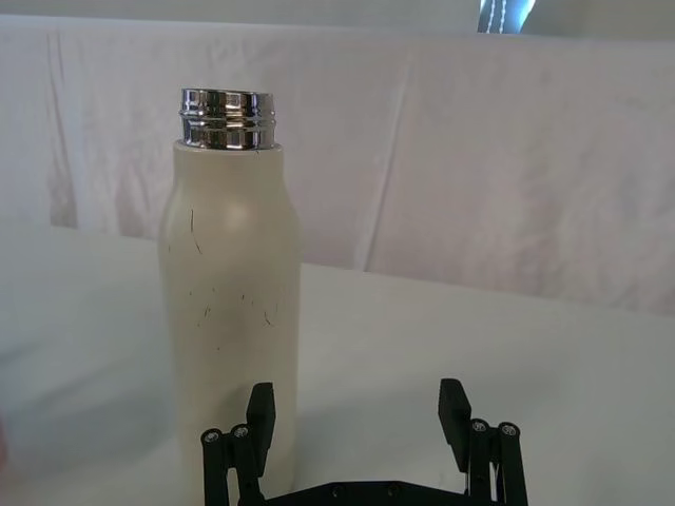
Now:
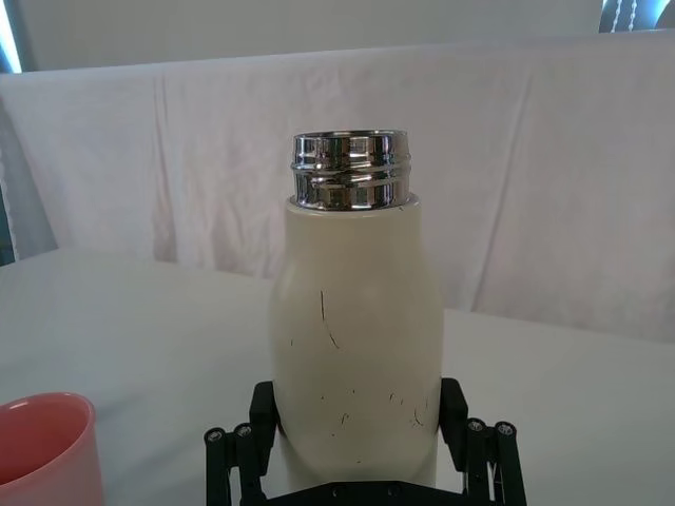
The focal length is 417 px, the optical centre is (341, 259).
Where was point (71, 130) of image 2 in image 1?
out of view
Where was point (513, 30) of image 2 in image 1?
[407, 21]
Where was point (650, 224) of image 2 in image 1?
[504, 195]
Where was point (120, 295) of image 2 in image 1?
[13, 258]
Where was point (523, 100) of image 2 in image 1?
[406, 84]
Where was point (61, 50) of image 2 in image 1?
out of view
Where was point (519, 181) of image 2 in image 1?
[403, 156]
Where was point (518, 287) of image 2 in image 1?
[402, 249]
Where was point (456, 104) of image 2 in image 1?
[350, 84]
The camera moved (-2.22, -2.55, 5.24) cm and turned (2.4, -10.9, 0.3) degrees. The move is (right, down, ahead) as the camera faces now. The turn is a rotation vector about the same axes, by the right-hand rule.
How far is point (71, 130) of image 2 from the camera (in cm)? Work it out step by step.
Same point in image 1: out of view, so can't triangulate
Depth by eye ≈ 76.0 cm
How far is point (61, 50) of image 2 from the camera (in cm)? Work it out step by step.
Same point in image 1: out of view, so can't triangulate
Depth by eye ≈ 109.3 cm
